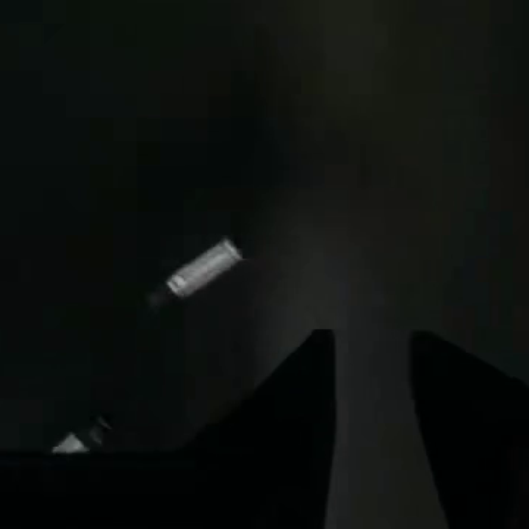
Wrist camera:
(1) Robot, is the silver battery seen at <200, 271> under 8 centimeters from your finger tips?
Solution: no
